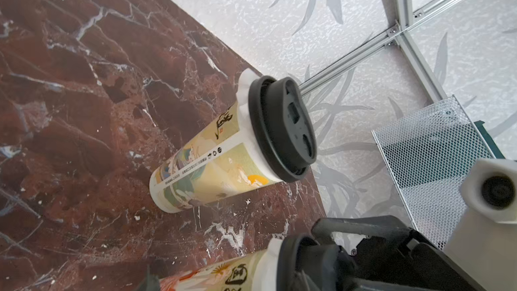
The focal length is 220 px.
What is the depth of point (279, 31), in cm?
63.5
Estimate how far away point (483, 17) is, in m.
0.585
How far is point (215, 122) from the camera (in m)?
0.208
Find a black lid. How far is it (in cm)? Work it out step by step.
Location: (281, 121)
Edges: (263, 76), (301, 178)
Span in the image = √((301 − 263)² + (178 − 76)²) = 109 px
Real span ≈ 8.7 cm
Depth = focal length × real span / span in the image = 220 × 8.7 / 109 = 17.6 cm
